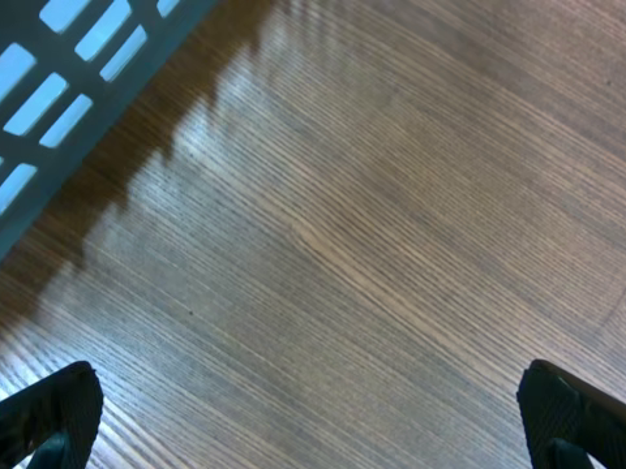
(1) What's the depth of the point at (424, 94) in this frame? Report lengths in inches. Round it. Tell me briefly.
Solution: Close to 9 inches.
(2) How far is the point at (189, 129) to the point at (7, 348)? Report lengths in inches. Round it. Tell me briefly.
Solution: The distance is about 6 inches.
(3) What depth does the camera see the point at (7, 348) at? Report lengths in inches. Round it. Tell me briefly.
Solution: The depth is 9 inches.
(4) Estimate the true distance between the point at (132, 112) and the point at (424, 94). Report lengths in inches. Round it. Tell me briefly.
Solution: 6 inches or so.
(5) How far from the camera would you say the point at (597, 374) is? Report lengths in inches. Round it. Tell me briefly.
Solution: Looks like 9 inches.
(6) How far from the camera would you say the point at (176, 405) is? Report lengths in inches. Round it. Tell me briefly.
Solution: The camera is 8 inches from the point at (176, 405).
